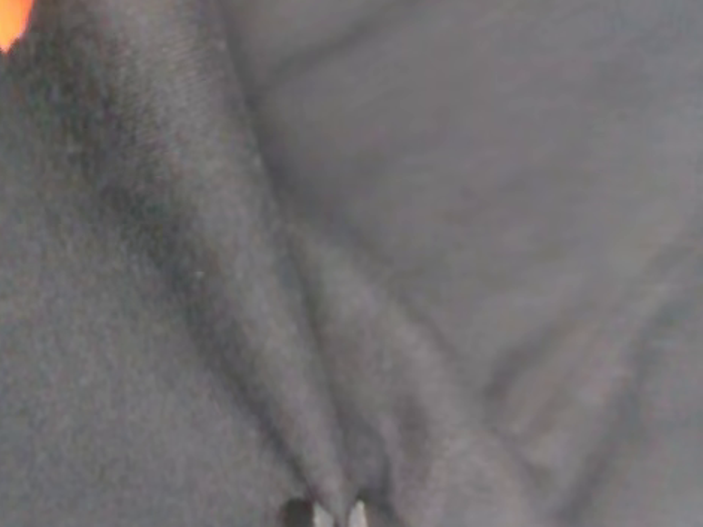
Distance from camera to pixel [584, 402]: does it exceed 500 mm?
No.

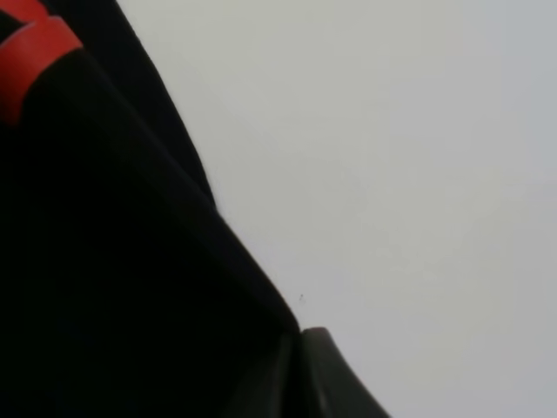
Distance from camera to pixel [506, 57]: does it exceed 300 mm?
No.

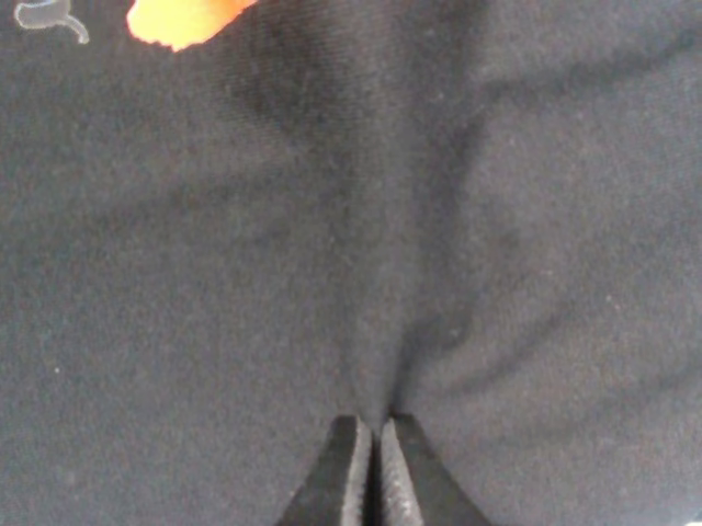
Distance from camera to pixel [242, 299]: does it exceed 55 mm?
Yes.

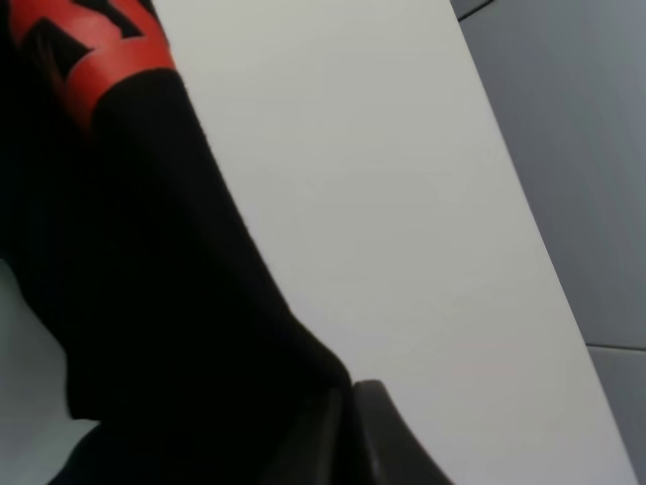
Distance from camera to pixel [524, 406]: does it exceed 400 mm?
Yes.

